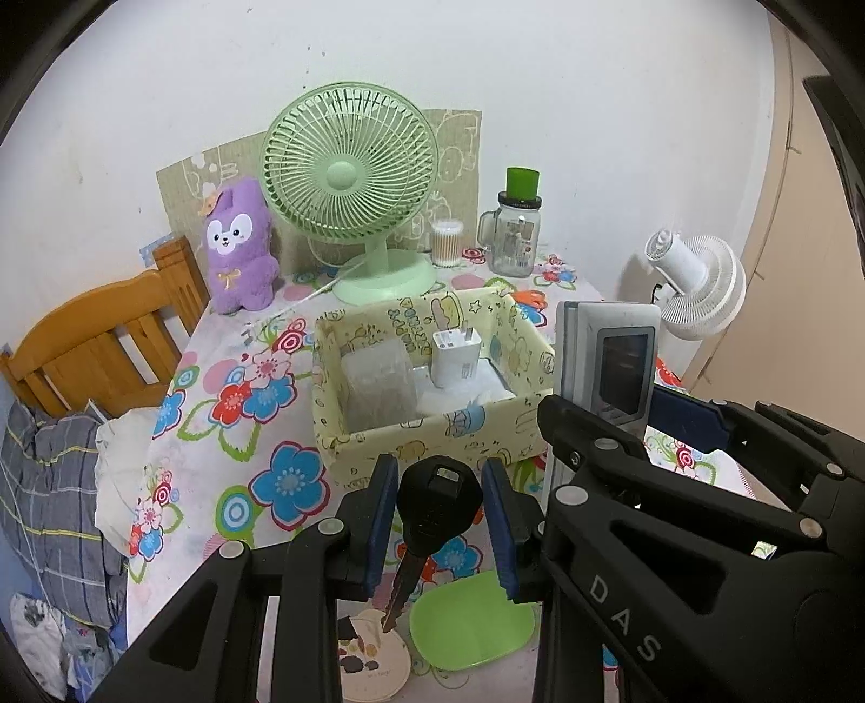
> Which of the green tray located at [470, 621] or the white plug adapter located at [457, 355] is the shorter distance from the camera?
green tray
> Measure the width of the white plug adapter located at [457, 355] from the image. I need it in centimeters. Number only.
5.0
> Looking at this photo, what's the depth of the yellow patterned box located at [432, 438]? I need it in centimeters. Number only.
22.1
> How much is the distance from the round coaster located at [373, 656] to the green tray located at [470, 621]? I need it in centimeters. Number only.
7.8
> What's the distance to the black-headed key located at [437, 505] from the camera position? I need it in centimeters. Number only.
11.0
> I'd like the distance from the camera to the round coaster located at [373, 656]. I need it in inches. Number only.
6.9
